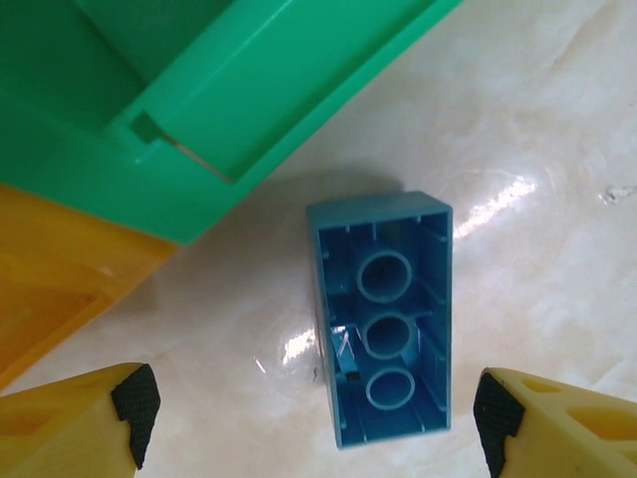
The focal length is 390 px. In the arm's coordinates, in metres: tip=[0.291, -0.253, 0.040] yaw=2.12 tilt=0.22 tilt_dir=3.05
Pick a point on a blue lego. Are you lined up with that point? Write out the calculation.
Blue lego: pixel (383, 349)
Spot straight below the gripper: (303, 330)
Error right in the image ≈ 0.018 m
Error up in the image ≈ 0.006 m, ignoring height (the point only appears below the landing spot because of the viewpoint)
Image right, in the arm's axes = (cos(yaw), sin(yaw)) = (cos(2.12), sin(2.12)) = (-0.522, 0.853)
Image up, in the arm's axes = (-sin(yaw), cos(yaw)) = (-0.853, -0.522)
Move = error right × image right + error up × image up = 0.018 × (-0.522, 0.853) + 0.006 × (-0.853, -0.522) = (-0.015, 0.012) m
Goal = tip + move = (0.291, -0.253) + (-0.015, 0.012) = (0.276, -0.241) m
Length of the move = √((-0.015)² + 0.012²) = 0.019 m
Lined up (within 0.02 m)? 0.019 < 0.02, so yes
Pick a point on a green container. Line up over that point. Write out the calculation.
Green container: pixel (249, 90)
Spot straight below the gripper: (303, 330)
Error right in the image ≈ -0.013 m
Error up in the image ≈ 0.064 m
Image right, in the arm's axes = (cos(yaw), sin(yaw)) = (cos(2.12), sin(2.12)) = (-0.522, 0.853)
Image up, in the arm's axes = (-sin(yaw), cos(yaw)) = (-0.853, -0.522)
Move = error right × image right + error up × image up = -0.013 × (-0.522, 0.853) + 0.064 × (-0.853, -0.522) = (-0.048, -0.044) m
Goal = tip + move = (0.291, -0.253) + (-0.048, -0.044) = (0.243, -0.297) m
Length of the move = √((-0.048)² + (-0.044)²) = 0.065 m
Already lined up (within 0.02 m)? 0.065 ≥ 0.02, so no
